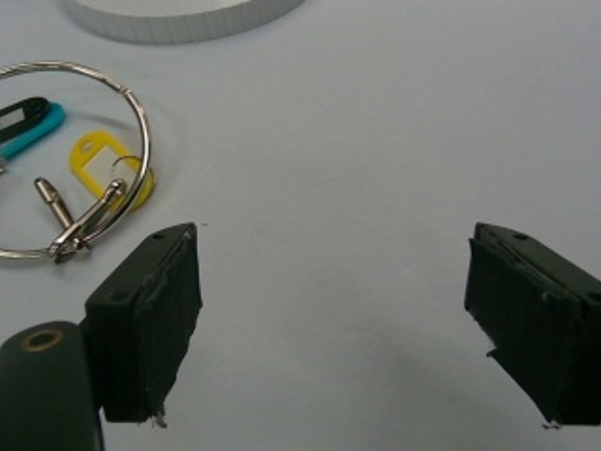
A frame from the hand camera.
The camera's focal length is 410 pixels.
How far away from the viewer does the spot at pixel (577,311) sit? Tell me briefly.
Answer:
Somewhere near 6.4 centimetres.
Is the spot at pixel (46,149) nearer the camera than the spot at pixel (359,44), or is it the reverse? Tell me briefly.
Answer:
Should be the spot at pixel (46,149).
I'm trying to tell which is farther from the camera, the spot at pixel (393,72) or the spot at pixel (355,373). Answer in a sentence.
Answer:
The spot at pixel (393,72) is the more distant one.
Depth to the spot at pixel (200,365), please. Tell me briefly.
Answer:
Around 12.7 centimetres.
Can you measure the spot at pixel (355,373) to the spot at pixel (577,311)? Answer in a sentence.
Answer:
It's about 7.3 centimetres.
